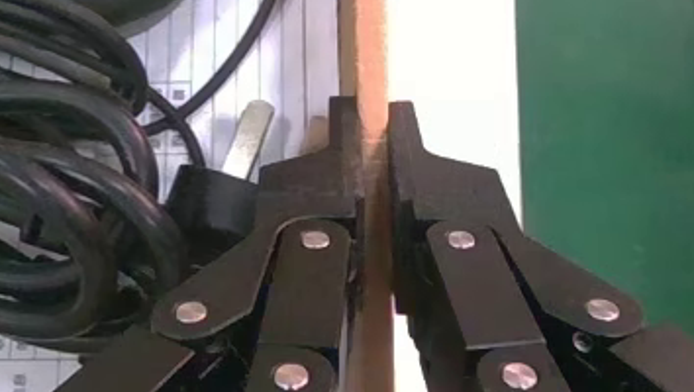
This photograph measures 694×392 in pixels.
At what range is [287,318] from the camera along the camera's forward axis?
0.330 feet

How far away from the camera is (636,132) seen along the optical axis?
915mm

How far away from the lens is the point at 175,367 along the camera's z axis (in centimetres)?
9.4

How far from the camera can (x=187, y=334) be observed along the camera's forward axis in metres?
0.098

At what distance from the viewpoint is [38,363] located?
0.229 meters

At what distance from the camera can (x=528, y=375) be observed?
0.091 m

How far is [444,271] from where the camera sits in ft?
0.357

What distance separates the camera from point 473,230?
118mm

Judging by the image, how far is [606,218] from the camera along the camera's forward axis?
2.950ft
